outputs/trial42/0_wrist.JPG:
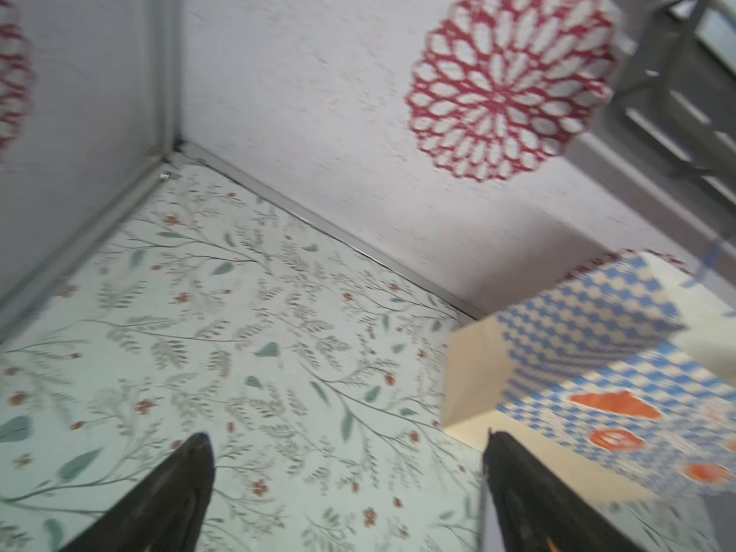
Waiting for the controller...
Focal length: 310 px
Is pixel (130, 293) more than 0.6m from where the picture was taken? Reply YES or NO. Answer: NO
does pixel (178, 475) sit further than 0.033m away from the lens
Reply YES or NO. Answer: YES
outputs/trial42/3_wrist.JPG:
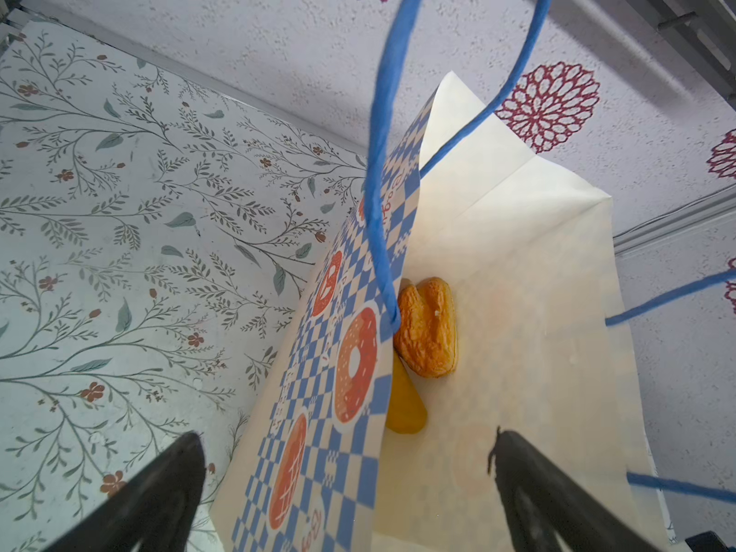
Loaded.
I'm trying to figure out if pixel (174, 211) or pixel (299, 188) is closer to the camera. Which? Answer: Pixel (174, 211)
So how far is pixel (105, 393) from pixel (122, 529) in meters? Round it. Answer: 0.29m
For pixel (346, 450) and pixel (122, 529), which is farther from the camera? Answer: Pixel (346, 450)
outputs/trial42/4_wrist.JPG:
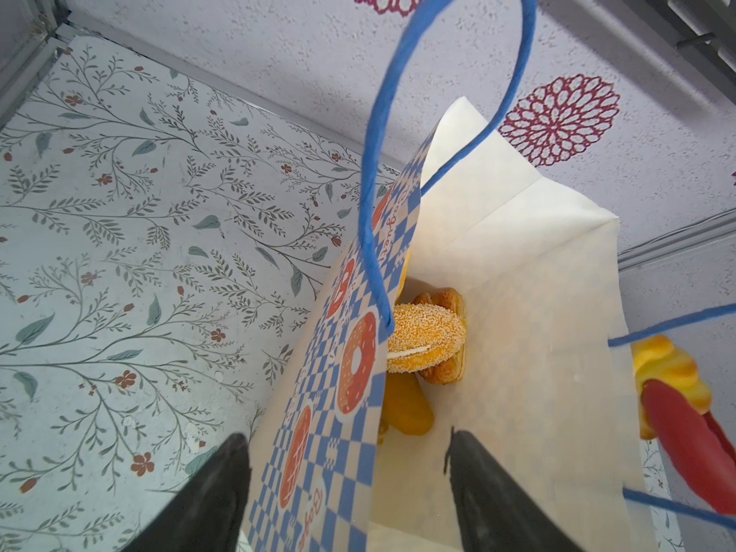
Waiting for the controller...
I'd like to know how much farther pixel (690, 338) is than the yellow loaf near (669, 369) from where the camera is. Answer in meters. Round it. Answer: 0.40m
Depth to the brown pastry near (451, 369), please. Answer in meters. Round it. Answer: 0.32m
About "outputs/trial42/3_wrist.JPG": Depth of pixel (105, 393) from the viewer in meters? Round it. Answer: 0.27m
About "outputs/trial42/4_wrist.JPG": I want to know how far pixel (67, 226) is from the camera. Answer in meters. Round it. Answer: 0.31m
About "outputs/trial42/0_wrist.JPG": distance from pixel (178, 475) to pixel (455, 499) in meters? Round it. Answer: 0.43m
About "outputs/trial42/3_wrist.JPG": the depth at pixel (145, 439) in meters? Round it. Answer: 0.27m
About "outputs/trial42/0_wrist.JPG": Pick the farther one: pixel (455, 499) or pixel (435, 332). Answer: Pixel (435, 332)
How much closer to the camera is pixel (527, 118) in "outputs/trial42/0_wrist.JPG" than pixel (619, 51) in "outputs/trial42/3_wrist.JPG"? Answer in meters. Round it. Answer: 0.06m
